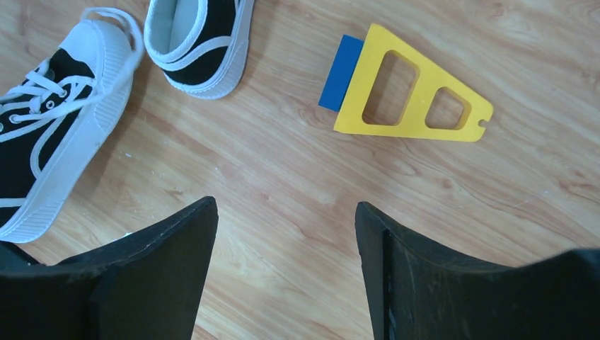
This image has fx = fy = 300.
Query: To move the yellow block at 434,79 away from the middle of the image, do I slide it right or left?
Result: right
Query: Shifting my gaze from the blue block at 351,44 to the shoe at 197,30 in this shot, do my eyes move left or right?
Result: left
